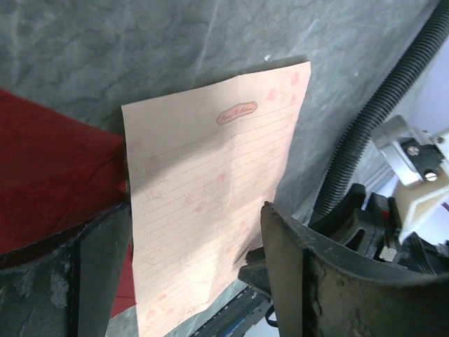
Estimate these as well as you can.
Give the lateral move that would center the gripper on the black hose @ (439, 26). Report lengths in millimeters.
About 231 mm right, I think.

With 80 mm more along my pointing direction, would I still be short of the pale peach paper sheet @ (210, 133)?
no

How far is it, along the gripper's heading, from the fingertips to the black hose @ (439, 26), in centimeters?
About 21.4 cm, forward only.

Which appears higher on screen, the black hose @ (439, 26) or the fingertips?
The black hose @ (439, 26) is higher in the image.

